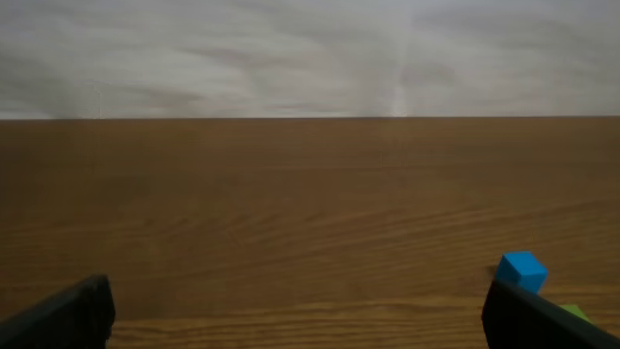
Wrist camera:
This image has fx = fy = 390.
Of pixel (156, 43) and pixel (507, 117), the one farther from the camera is pixel (507, 117).
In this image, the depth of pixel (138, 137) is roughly 21.7 inches.
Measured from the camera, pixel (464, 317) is 12.7 inches away.
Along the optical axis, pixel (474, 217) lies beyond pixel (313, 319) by 5.3 inches.
